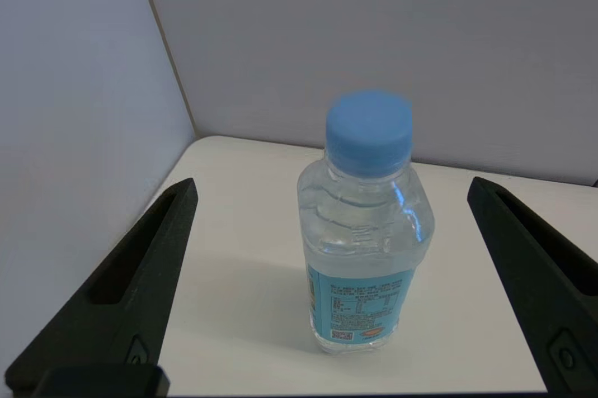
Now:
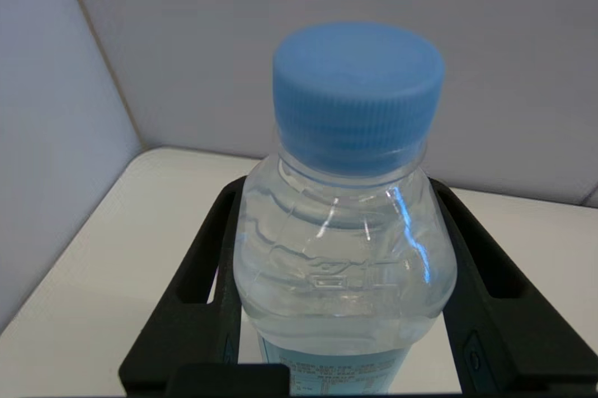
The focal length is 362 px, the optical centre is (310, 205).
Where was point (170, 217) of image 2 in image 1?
[224, 193]
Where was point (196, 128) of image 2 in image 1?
[244, 118]
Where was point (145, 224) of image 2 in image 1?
[203, 198]
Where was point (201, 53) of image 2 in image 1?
[252, 53]
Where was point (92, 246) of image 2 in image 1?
hidden
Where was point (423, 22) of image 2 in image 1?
[443, 23]
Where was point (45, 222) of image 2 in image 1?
[125, 194]
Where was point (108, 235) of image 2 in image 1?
hidden
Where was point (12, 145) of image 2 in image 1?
[106, 129]
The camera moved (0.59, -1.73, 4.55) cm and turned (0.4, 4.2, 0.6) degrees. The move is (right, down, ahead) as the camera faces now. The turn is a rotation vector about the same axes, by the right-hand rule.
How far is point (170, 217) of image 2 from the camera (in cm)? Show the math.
Match in image 1: (224, 193)
Lens distortion: small
Corrected for the turn = (224, 193) rotated by (-0.4, -4.2, -0.6) degrees = (195, 196)
Shift in x = 195 − 170 = 25 px
Pixels from centre = 195 − 310 = -115 px
Depth = (focal length × move right − pixels from centre × move ahead) ÷ shift = (362 × 0.59 − (-115) × 4.55) ÷ 25 = (213.58 − (-523.25)) ÷ 25 = 736.83 ÷ 25 = 29.5 cm
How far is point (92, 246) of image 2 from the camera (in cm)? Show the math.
Match in image 1: hidden, so can't triangulate
Depth ≈ 27.0 cm
